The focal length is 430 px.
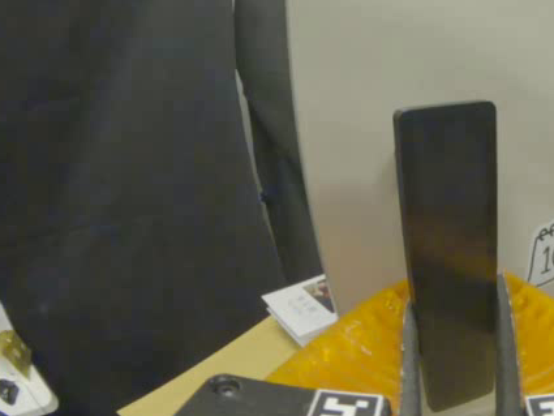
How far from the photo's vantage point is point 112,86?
1.018m

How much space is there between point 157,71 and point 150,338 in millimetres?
830

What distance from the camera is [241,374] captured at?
2.537ft

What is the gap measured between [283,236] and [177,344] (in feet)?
1.698

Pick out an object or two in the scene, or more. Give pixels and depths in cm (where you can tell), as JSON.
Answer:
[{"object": "booklet", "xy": [301, 307], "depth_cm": 77.0}, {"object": "shoe cabinet door", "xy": [523, 33]}]

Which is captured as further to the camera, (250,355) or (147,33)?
(147,33)

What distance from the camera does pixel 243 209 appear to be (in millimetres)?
1216

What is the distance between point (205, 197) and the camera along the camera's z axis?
3.831 ft

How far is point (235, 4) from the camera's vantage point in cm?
108.3

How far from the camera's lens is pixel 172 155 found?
1.114 metres

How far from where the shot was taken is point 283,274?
1319 millimetres

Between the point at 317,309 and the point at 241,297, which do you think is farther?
the point at 241,297

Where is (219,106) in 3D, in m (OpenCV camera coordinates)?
(-0.166, -0.297, 1.127)

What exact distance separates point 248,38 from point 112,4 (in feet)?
1.337

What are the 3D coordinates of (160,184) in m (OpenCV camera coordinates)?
(-0.315, -0.055, 1.118)

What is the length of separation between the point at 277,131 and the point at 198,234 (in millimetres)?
387

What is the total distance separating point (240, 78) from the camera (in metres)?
1.149
